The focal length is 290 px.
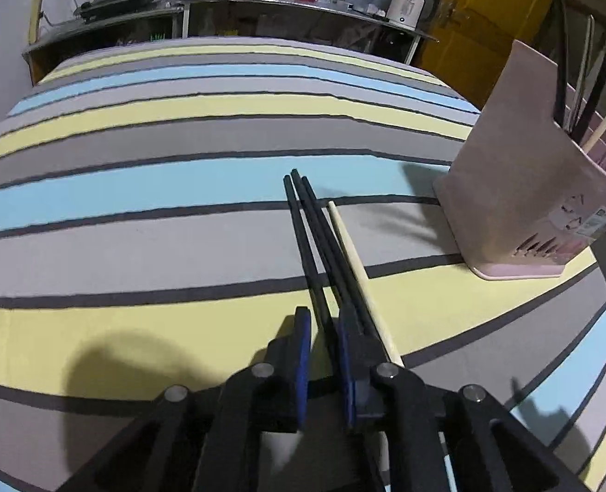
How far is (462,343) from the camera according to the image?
5.13 inches

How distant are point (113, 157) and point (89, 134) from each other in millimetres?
54

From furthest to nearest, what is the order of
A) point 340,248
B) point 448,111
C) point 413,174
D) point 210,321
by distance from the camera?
point 448,111, point 413,174, point 340,248, point 210,321

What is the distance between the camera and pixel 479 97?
4.464 ft

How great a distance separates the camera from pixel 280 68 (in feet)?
0.99

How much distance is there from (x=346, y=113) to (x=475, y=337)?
8.73 inches

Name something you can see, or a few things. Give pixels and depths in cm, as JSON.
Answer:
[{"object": "metal shelf", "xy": [281, 0], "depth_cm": 80.1}, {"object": "pale wooden chopstick", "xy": [354, 257], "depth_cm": 14.8}, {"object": "striped tablecloth", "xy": [142, 247], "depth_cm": 13.1}, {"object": "pink basket", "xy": [525, 201], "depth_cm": 12.1}]

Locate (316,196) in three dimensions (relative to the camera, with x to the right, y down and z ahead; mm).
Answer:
(8, -31, 174)

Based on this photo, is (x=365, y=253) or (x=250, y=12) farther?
(x=250, y=12)

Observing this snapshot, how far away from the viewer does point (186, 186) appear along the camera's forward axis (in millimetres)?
161

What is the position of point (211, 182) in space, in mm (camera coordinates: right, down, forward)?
(-56, -39, 166)

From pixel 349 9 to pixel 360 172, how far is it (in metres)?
1.33

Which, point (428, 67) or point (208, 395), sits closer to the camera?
point (208, 395)

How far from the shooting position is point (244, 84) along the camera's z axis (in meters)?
0.26

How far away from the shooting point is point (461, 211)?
0.577 ft

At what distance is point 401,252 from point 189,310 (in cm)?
11.9

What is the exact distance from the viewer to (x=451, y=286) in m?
0.15

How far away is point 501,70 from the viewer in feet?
3.90
